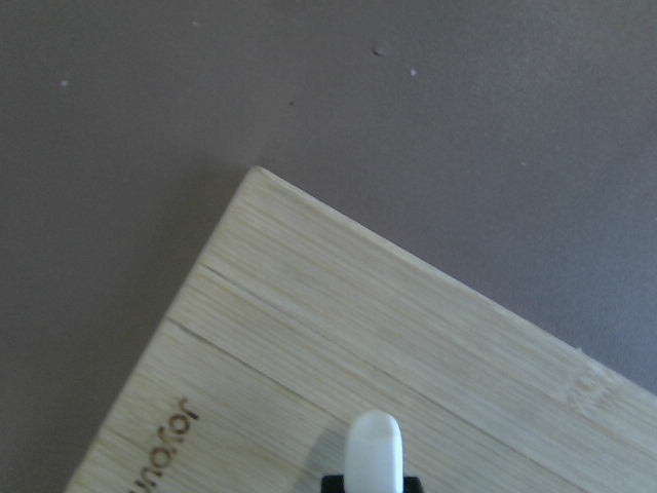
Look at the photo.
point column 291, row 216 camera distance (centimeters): 17.1
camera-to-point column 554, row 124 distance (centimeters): 18.7
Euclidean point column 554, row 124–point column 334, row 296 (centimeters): 11.0
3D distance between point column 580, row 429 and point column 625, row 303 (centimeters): 5.3
